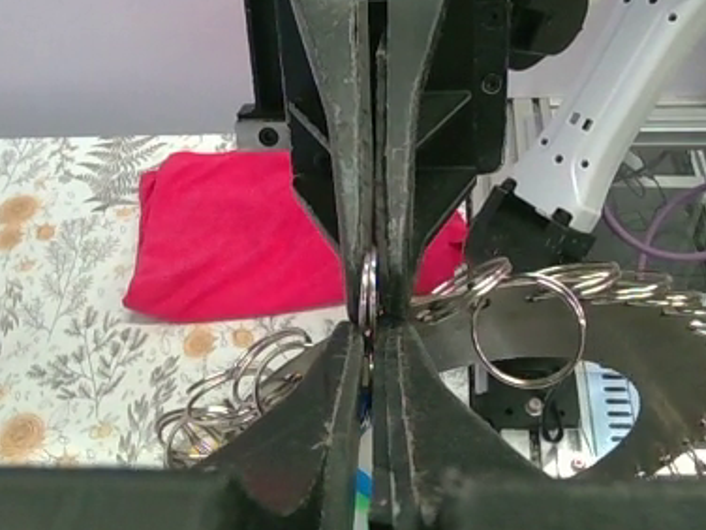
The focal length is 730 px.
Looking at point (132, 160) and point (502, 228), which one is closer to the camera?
point (502, 228)

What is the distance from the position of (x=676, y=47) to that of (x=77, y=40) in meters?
0.639

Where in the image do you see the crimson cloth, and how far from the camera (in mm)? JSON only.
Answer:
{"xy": [220, 239], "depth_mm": 709}

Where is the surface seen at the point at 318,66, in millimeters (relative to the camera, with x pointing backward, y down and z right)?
(-154, -42, -7)

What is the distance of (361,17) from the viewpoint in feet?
0.514

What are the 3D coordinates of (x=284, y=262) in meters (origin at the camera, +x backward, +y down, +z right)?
(-0.688, -0.003, -0.063)

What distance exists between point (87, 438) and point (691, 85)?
705 millimetres

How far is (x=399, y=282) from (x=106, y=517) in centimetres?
10.9

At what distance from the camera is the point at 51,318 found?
0.689 m

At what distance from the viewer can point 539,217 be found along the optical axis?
1.655 ft

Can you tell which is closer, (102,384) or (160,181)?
(102,384)

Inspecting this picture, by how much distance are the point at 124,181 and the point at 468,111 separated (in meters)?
0.670

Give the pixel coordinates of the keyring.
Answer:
[367, 292]

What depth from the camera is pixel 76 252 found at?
29.17 inches

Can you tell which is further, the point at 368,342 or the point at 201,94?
the point at 201,94

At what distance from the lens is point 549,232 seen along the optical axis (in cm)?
49.9

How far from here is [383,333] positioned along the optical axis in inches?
5.25

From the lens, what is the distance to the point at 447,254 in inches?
26.03

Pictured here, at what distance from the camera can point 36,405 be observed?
629 mm
